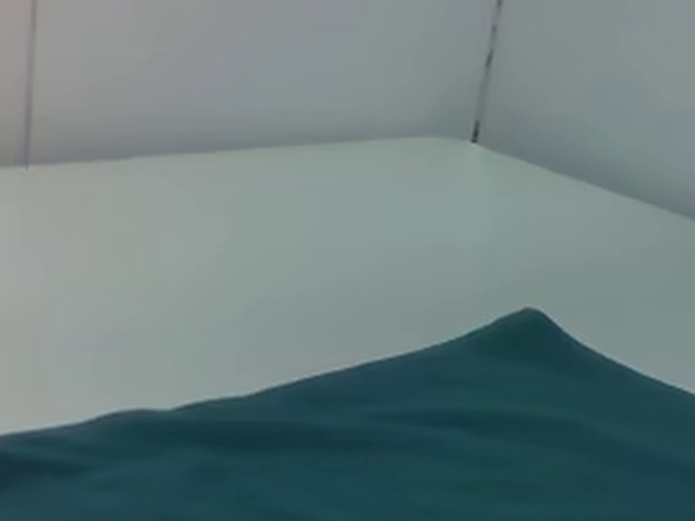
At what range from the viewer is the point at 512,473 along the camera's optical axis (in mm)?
572

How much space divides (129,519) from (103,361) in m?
0.16

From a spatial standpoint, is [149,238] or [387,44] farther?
[387,44]

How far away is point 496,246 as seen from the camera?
0.91 meters

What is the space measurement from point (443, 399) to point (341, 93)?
19.69 inches

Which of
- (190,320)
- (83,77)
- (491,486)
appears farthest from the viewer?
(83,77)

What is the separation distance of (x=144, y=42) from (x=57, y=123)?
7.5 centimetres

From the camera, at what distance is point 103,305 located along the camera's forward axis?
706mm

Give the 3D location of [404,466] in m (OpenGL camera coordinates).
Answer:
(0.021, -0.076, -0.566)

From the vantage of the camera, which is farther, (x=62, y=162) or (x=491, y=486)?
(x=62, y=162)

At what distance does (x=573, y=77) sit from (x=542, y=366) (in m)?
0.47

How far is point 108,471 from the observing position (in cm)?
52.5

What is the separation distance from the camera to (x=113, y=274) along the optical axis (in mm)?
750

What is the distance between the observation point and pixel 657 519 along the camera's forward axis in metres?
0.55

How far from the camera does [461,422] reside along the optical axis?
61.7 cm

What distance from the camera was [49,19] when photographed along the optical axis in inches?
36.58

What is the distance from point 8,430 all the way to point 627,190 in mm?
635

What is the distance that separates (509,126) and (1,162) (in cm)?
40.7

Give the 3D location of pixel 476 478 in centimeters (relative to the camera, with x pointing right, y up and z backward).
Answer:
(4.7, -8.0, -56.5)

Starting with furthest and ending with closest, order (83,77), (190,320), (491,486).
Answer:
(83,77) → (190,320) → (491,486)

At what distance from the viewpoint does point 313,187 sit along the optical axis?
97.9 cm

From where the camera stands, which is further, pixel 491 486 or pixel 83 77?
pixel 83 77

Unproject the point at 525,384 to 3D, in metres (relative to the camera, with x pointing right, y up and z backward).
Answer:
(0.077, -0.054, -0.671)
